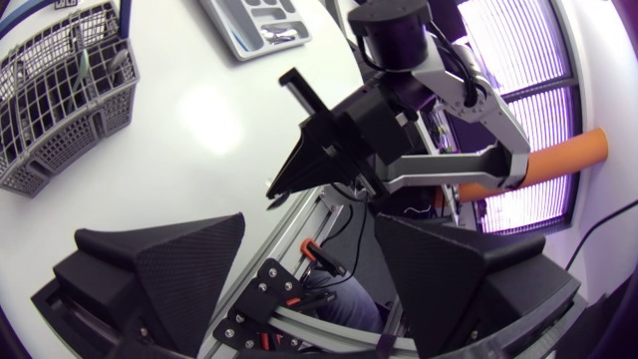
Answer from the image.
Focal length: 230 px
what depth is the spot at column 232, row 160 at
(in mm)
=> about 365 millimetres
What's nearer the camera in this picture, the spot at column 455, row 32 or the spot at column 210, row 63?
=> the spot at column 210, row 63
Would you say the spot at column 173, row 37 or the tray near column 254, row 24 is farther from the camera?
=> the tray near column 254, row 24
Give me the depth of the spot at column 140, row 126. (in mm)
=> about 262 millimetres
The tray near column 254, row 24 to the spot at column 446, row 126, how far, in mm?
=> about 1689 millimetres
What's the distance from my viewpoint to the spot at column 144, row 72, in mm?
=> about 273 millimetres
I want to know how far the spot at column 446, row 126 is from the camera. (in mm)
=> about 1578 millimetres
